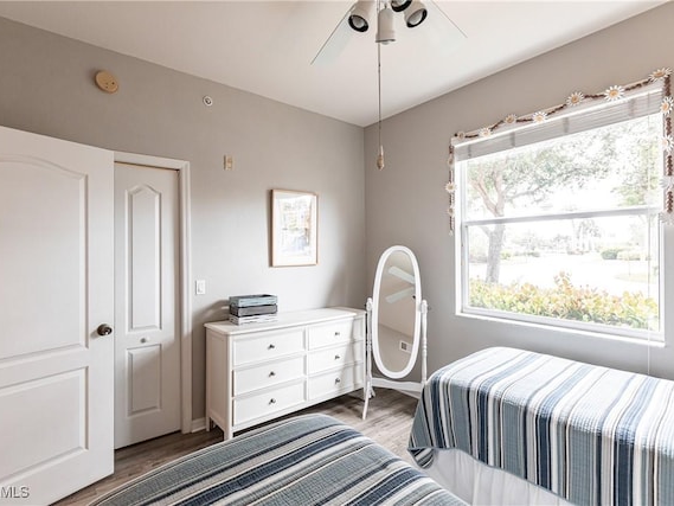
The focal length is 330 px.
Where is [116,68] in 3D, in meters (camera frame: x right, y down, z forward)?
(-1.49, -1.25, 2.19)

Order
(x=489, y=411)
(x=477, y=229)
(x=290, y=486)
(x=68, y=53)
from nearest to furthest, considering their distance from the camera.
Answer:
(x=290, y=486) < (x=489, y=411) < (x=68, y=53) < (x=477, y=229)

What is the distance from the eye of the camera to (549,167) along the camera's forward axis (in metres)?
2.37

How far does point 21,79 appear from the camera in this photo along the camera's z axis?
1.88 metres

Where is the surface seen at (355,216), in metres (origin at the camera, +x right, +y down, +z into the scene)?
(0.20, -0.39, 3.58)

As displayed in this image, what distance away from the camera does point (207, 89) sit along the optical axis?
2.58 m

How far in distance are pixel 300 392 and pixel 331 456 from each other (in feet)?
5.14

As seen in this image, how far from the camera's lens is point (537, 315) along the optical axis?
2.44 meters

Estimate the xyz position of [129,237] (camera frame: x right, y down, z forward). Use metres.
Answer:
(-1.45, -0.11, 2.28)

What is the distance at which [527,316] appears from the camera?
247 cm

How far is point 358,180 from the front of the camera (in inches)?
142

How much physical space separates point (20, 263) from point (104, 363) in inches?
28.4

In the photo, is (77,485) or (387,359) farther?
(387,359)

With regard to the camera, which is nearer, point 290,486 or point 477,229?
point 290,486

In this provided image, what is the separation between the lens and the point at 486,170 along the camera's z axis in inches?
107

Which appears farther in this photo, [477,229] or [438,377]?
[477,229]

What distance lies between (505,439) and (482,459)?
0.57 feet

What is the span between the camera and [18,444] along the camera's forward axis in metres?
1.65

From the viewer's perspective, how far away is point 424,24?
64.2 inches

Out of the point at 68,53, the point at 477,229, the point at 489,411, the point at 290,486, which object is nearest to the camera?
the point at 290,486

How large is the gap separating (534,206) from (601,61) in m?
0.93

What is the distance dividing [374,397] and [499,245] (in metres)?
1.77

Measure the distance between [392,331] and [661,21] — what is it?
2573 millimetres
